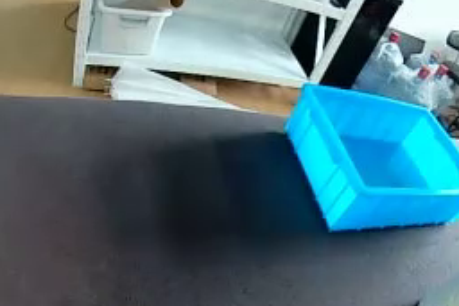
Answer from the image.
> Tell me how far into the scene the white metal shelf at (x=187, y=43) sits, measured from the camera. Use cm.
161.6
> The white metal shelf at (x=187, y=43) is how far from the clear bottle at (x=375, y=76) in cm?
103.3
